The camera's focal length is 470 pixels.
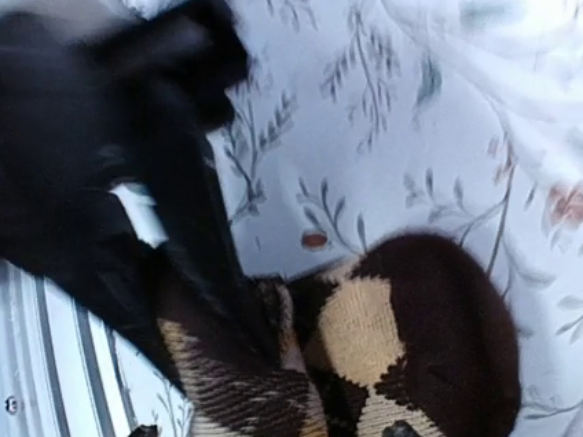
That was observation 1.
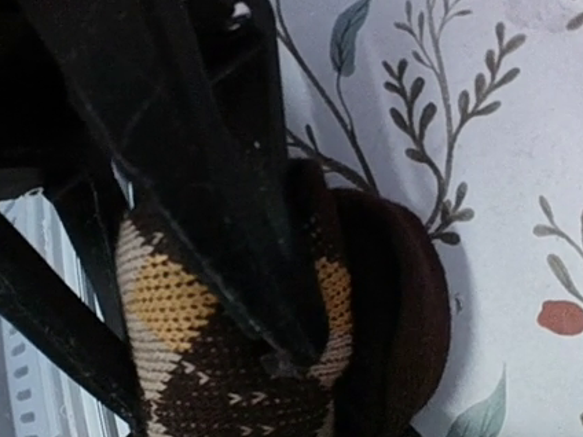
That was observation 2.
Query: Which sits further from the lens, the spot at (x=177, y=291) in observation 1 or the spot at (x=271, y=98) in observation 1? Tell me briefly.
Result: The spot at (x=271, y=98) in observation 1.
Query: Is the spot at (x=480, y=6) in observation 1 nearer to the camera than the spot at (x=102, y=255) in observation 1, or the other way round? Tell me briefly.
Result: It's the spot at (x=102, y=255) in observation 1.
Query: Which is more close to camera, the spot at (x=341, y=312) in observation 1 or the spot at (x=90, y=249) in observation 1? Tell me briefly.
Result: It looks like the spot at (x=90, y=249) in observation 1 is nearer.
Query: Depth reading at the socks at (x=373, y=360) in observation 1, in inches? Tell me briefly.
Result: Somewhere near 4.9 inches.
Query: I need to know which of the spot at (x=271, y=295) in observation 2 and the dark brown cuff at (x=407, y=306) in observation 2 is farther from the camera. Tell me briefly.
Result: Looks like the dark brown cuff at (x=407, y=306) in observation 2.
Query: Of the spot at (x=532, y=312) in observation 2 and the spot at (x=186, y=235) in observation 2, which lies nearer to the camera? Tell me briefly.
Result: The closer one is the spot at (x=186, y=235) in observation 2.
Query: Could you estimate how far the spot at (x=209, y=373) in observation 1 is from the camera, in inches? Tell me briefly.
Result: Maybe 4.5 inches.
